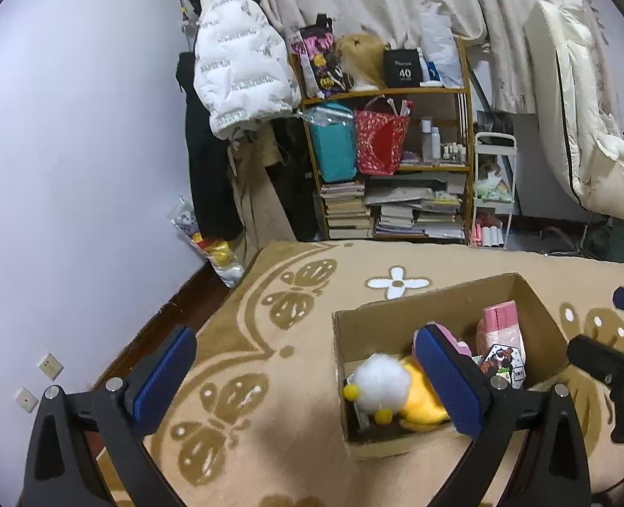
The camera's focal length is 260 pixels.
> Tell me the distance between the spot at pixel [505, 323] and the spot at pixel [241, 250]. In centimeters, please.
110.4cm
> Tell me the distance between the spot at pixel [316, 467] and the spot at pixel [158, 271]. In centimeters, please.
109.3cm
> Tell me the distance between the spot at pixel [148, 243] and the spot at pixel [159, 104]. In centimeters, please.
63.7cm
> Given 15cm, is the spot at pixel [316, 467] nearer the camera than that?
no
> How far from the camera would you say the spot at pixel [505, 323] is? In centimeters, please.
22.5cm
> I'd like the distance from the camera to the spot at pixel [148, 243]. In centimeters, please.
98.1cm
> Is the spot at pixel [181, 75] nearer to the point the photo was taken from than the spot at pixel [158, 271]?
yes
